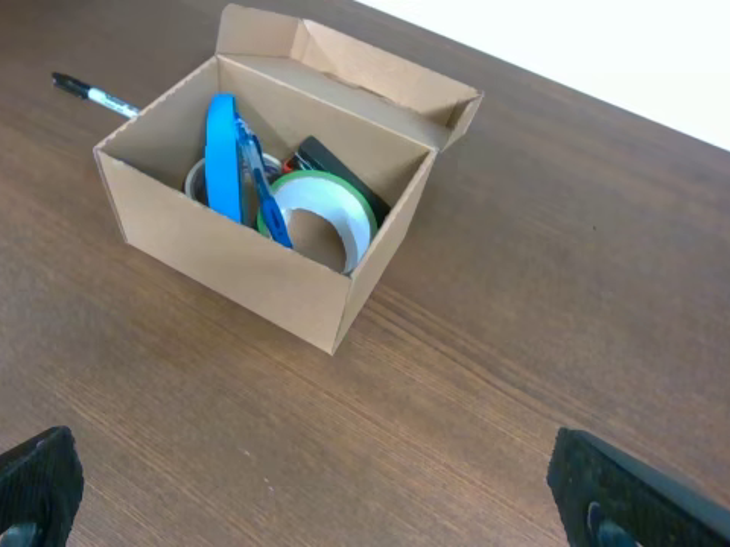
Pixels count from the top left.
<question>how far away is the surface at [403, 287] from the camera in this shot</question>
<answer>16.1 in</answer>
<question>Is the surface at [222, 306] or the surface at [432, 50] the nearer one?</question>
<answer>The surface at [222, 306]</answer>
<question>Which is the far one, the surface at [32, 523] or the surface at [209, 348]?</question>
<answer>The surface at [209, 348]</answer>
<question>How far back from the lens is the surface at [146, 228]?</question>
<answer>13.7 in</answer>
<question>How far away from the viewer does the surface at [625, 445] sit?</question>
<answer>14.4 in</answer>
